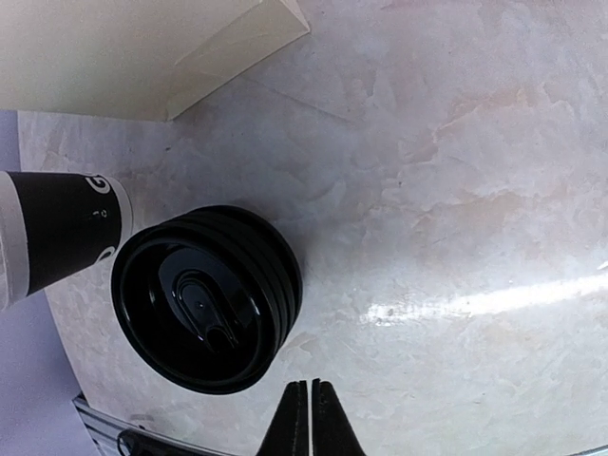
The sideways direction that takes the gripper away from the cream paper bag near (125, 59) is right.
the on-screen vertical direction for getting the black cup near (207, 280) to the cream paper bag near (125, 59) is up
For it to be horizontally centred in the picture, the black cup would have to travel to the right.
